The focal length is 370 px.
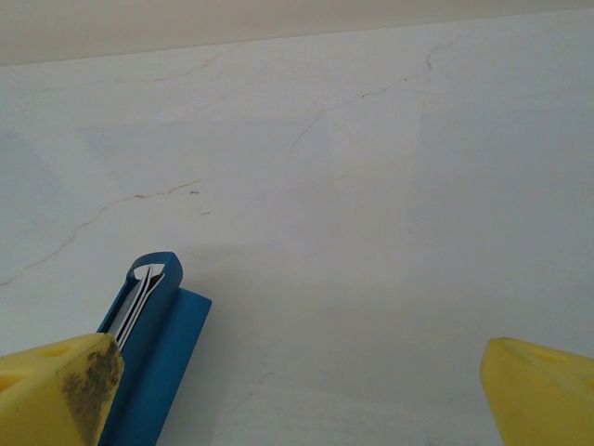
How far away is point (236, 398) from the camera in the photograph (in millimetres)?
162

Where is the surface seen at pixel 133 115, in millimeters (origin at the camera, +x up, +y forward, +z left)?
(101, 341, 152)

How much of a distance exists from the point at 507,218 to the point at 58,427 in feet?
0.697

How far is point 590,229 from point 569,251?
0.020 m

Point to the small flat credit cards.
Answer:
[141,282]

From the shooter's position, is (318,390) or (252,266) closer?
(318,390)

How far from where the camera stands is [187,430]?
15.6 cm

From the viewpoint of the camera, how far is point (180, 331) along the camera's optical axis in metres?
0.171

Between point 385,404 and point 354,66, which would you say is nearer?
point 385,404

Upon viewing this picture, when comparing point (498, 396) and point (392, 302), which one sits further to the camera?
point (392, 302)

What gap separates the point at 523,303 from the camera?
0.552 ft

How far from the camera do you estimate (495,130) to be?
0.247 meters

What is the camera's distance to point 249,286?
0.198m

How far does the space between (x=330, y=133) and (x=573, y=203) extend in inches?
6.20

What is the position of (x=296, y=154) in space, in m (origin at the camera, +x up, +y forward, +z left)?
(0.049, 0.264, -0.001)

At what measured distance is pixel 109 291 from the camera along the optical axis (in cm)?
21.1

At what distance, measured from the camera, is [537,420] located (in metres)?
0.073

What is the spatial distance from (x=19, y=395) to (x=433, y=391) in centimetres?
14.3
